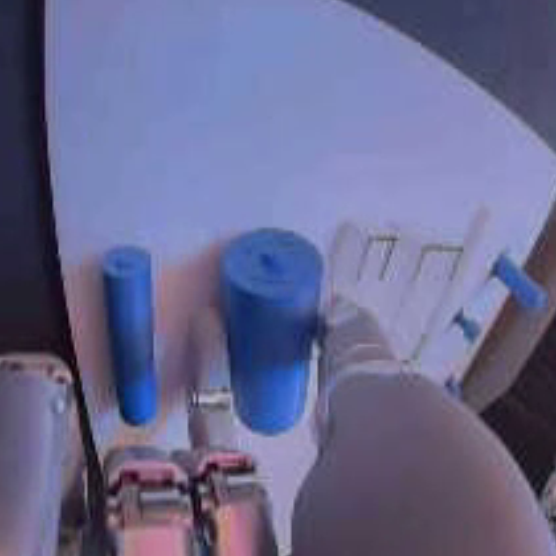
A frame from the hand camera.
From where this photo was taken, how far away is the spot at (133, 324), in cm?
9.8
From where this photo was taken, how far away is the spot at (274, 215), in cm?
13.4
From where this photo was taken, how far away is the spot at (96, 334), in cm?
11.0
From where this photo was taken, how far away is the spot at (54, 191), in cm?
8.7
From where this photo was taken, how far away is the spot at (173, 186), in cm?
10.7
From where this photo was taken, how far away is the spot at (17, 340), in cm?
9.5
